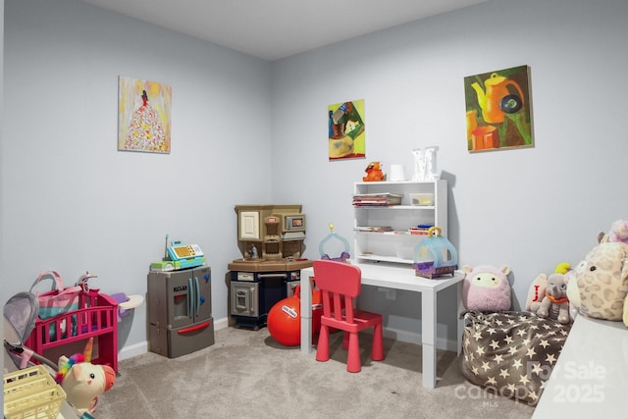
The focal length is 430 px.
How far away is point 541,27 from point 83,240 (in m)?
3.48

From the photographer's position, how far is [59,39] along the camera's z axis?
2908mm

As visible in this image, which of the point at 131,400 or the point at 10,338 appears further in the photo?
the point at 131,400

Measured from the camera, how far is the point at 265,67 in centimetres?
439

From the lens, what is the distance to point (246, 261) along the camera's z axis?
12.8ft

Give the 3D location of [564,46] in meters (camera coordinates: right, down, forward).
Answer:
(1.64, -1.06, 2.79)

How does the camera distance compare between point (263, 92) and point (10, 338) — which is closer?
point (10, 338)

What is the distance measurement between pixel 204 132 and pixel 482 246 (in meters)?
2.50

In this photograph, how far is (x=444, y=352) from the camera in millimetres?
3236

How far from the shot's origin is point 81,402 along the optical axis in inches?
76.9

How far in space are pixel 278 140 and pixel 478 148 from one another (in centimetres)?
202

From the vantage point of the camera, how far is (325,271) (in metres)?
3.00

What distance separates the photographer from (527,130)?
9.57 ft

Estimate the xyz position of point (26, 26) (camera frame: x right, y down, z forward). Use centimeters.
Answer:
(-185, -118, 276)

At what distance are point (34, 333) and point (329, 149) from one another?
2.63 meters

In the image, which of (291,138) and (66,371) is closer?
(66,371)

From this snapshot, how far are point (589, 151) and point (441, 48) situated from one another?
1.30m

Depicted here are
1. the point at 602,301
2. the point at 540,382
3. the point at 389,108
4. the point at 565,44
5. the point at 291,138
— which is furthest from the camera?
the point at 291,138

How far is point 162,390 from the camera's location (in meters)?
2.64

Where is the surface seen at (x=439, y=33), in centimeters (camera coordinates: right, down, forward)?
(97, -136, 330)

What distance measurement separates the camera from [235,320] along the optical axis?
397 centimetres

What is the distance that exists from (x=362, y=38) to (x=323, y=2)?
28.3 inches

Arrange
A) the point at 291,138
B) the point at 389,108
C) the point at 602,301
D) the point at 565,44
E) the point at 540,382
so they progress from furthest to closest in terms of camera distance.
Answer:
the point at 291,138, the point at 389,108, the point at 565,44, the point at 540,382, the point at 602,301
